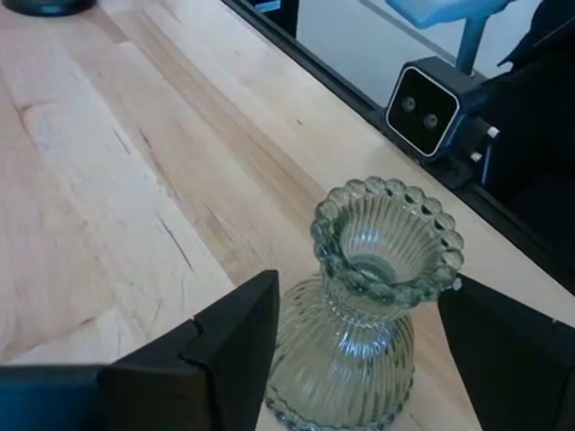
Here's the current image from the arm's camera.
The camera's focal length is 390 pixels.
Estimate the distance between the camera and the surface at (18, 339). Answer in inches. It's 6.6 inches away.
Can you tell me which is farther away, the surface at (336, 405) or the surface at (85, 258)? My answer is the surface at (85, 258).
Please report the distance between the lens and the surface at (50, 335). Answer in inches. Looks like 6.7 inches.
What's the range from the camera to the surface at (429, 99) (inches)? 8.2 inches or so.
